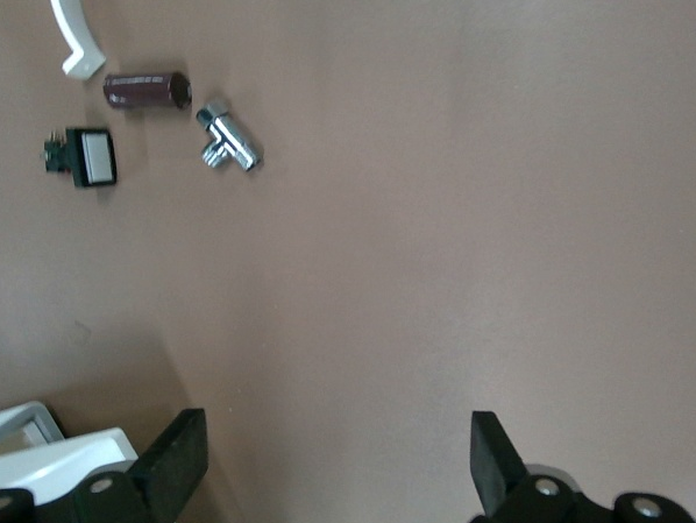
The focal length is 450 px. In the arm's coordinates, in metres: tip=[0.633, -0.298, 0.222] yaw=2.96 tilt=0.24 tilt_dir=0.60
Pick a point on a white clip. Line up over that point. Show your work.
White clip: pixel (70, 29)
Going straight down, the gripper lands at: (400, 272)
Error right in the image ≈ -0.261 m
Error up in the image ≈ 0.196 m
Image right, in the arm's axes = (cos(yaw), sin(yaw)) = (cos(2.96), sin(2.96)) = (-0.984, 0.181)
Image up, in the arm's axes = (-sin(yaw), cos(yaw)) = (-0.181, -0.984)
Move = error right × image right + error up × image up = -0.261 × (-0.984, 0.181) + 0.196 × (-0.181, -0.984) = (0.221, -0.240) m
New position = tip + move = (0.633, -0.298) + (0.221, -0.240) = (0.854, -0.538) m
Length of the move = √(0.221² + (-0.240)²) = 0.326 m
Lined up to begin with (within 0.02 m)? 0.326 ≥ 0.02, so no
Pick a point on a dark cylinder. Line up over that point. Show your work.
Dark cylinder: pixel (146, 87)
Going straight down, the gripper lands at: (400, 272)
Error right in the image ≈ -0.197 m
Error up in the image ≈ 0.150 m
Image right, in the arm's axes = (cos(yaw), sin(yaw)) = (cos(2.96), sin(2.96)) = (-0.984, 0.181)
Image up, in the arm's axes = (-sin(yaw), cos(yaw)) = (-0.181, -0.984)
Move = error right × image right + error up × image up = -0.197 × (-0.984, 0.181) + 0.150 × (-0.181, -0.984) = (0.167, -0.183) m
New position = tip + move = (0.633, -0.298) + (0.167, -0.183) = (0.800, -0.481) m
Length of the move = √(0.167² + (-0.183)²) = 0.248 m
Lined up to begin with (within 0.02 m)? 0.248 ≥ 0.02, so no
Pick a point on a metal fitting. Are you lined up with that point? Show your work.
Metal fitting: pixel (227, 141)
Going straight down, the gripper lands at: (400, 272)
Error right in the image ≈ -0.138 m
Error up in the image ≈ 0.108 m
Image right, in the arm's axes = (cos(yaw), sin(yaw)) = (cos(2.96), sin(2.96)) = (-0.984, 0.181)
Image up, in the arm's axes = (-sin(yaw), cos(yaw)) = (-0.181, -0.984)
Move = error right × image right + error up × image up = -0.138 × (-0.984, 0.181) + 0.108 × (-0.181, -0.984) = (0.116, -0.131) m
New position = tip + move = (0.633, -0.298) + (0.116, -0.131) = (0.749, -0.429) m
Length of the move = √(0.116² + (-0.131)²) = 0.175 m
Lined up (within 0.02 m)? 0.175 ≥ 0.02, so no
